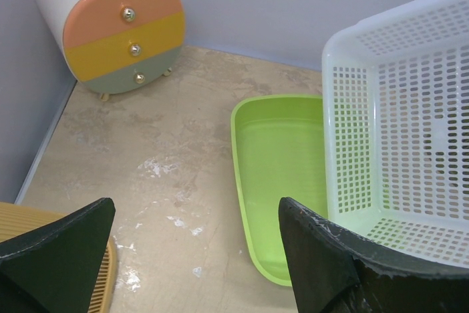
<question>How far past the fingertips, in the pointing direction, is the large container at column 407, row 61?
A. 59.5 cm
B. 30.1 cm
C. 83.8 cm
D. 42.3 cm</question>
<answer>B.</answer>
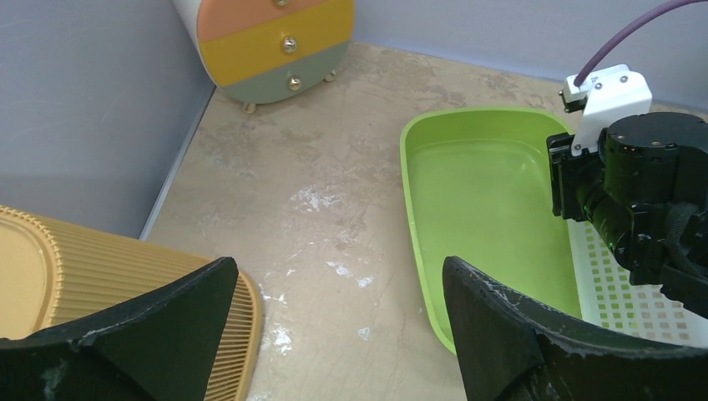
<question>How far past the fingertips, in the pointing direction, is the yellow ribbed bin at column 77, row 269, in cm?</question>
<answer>2.9 cm</answer>
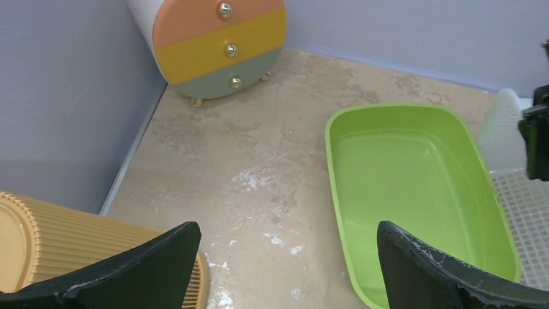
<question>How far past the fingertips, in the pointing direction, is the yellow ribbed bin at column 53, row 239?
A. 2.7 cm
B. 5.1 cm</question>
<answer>A.</answer>
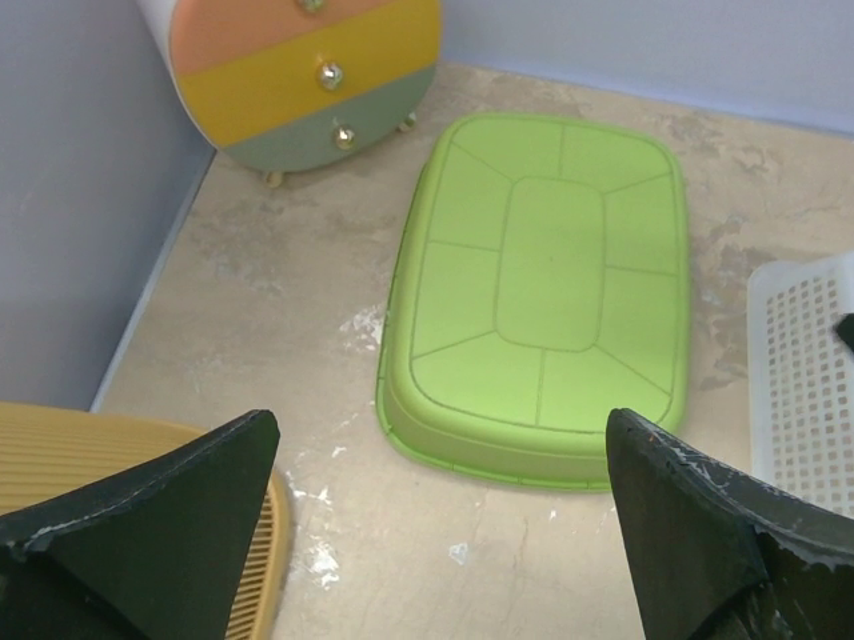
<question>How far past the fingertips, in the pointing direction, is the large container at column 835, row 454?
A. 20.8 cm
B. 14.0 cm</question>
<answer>B.</answer>
